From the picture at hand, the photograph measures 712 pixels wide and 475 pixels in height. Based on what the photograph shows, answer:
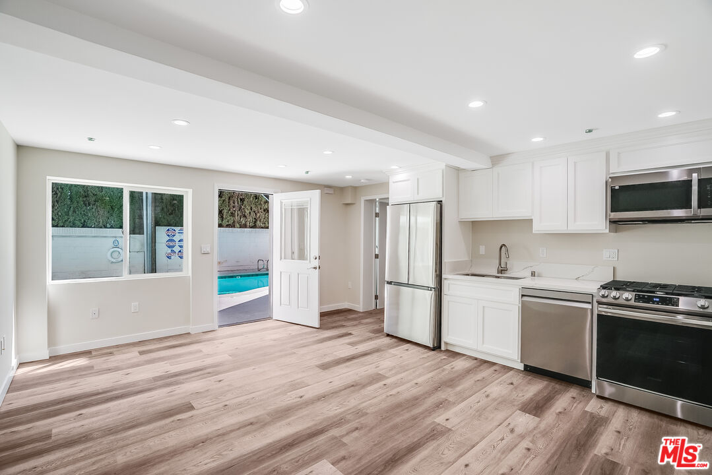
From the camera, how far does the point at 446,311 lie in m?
4.12

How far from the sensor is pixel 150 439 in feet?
7.59

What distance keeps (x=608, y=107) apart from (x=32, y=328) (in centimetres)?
591

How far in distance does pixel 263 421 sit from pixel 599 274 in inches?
139

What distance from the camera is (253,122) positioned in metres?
2.88

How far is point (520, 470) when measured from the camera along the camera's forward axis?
2.01m

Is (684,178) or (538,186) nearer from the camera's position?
(684,178)

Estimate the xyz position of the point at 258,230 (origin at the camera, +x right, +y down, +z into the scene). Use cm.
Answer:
(-314, -22, 1089)

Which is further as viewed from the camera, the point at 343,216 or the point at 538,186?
the point at 343,216

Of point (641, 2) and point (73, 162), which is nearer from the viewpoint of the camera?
point (641, 2)

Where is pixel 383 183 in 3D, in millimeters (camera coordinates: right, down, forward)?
(476, -947, 5957)

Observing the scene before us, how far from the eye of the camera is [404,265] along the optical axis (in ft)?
14.7

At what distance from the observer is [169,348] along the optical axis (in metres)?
4.14

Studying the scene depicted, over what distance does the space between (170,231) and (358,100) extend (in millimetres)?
3640

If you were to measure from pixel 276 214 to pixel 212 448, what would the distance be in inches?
151

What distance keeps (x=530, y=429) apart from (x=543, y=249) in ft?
7.05

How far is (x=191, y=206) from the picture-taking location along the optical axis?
188 inches

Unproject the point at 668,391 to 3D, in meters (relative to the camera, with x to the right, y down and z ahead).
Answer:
(2.40, 1.19, 2.61)

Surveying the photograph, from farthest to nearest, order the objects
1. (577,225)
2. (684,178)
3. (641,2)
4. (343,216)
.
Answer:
(343,216) → (577,225) → (684,178) → (641,2)

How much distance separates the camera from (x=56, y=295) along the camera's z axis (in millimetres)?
3893

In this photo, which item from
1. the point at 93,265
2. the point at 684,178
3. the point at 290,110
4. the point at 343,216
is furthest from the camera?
the point at 343,216

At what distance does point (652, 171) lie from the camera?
300 centimetres

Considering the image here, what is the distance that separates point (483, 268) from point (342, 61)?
3.35m
